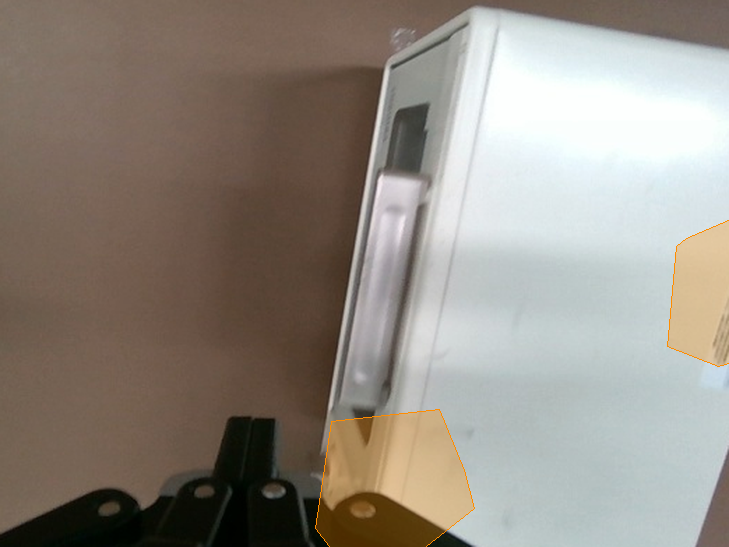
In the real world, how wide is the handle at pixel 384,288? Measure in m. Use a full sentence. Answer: A gripper closing on the handle at pixel 384,288 needs an opening of about 0.025 m.
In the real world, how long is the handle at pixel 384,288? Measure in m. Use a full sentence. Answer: Physically, the handle at pixel 384,288 is about 0.132 m in length.
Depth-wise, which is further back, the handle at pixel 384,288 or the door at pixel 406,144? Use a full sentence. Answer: When the handle at pixel 384,288 and the door at pixel 406,144 are compared by camera distance, the farther is the door.
